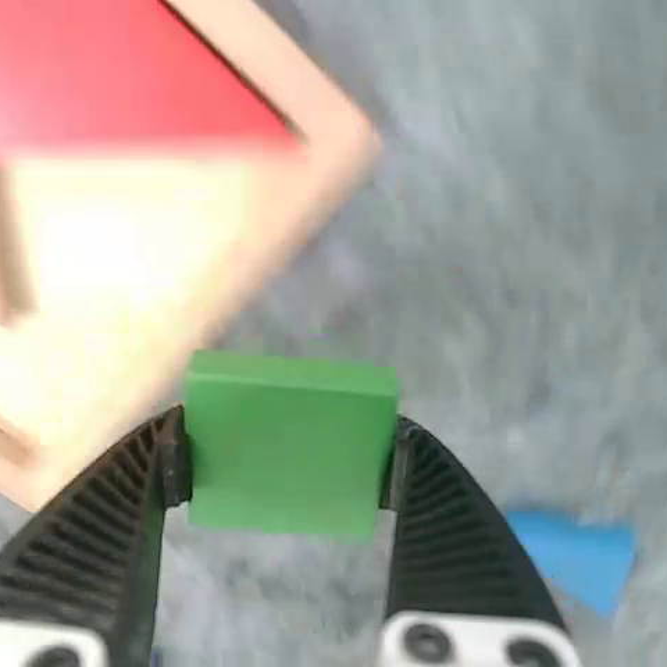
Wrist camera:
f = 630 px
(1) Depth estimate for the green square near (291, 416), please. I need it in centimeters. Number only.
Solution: 11.6
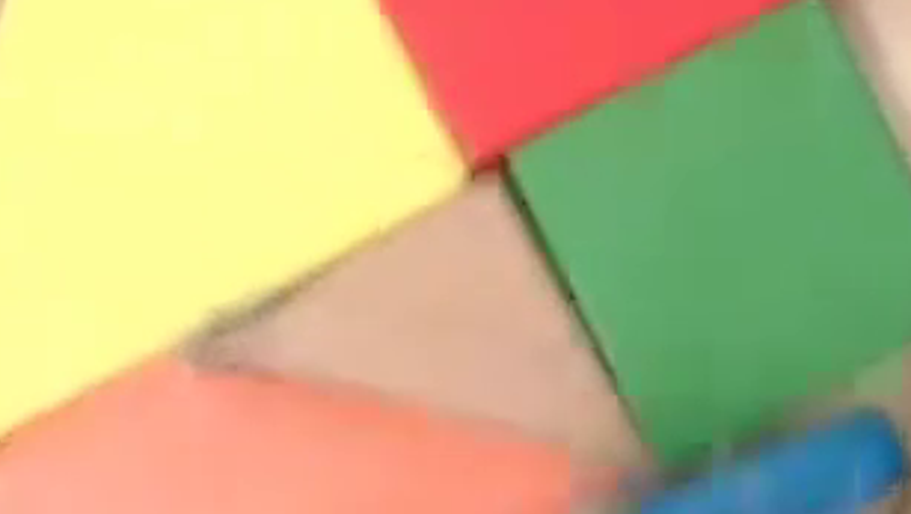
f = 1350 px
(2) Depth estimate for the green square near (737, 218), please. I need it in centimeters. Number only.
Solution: 14.7
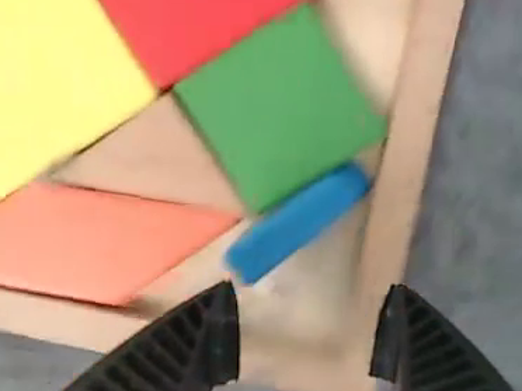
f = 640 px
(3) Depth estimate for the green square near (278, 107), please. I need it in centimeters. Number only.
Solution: 15.5
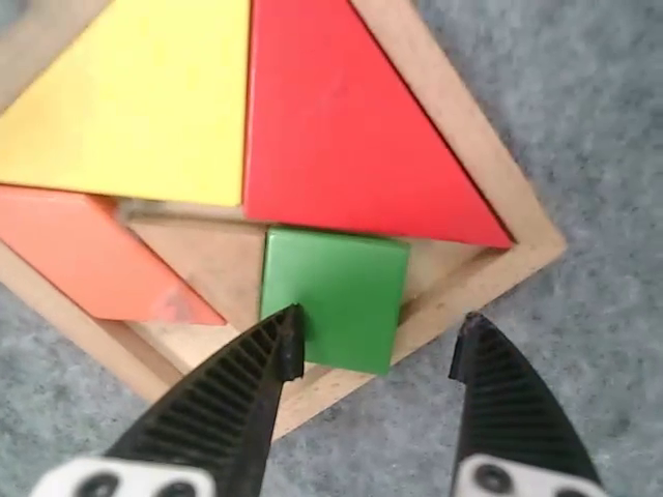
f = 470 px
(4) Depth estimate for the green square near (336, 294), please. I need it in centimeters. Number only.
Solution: 12.6
